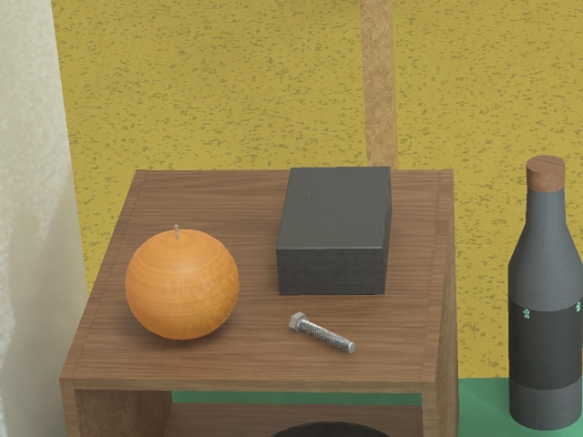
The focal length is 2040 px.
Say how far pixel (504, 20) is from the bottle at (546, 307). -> about 2.65 meters
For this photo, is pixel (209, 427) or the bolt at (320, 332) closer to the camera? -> the bolt at (320, 332)
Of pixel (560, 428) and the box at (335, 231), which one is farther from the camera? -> pixel (560, 428)
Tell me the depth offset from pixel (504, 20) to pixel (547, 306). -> about -2.60 meters
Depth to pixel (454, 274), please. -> about 1.60 meters
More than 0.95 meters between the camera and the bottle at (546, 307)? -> yes
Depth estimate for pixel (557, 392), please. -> about 1.65 meters
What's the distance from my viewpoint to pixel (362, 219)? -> about 1.44 meters
